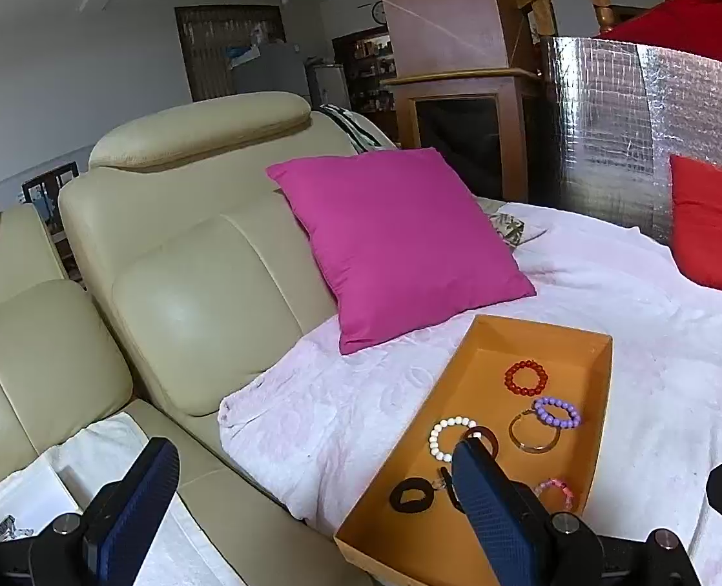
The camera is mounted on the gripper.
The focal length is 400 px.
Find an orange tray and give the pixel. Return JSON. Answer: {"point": [600, 397]}
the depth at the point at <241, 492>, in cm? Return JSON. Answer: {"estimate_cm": 41.5}
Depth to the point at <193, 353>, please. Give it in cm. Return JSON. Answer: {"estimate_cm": 56.2}
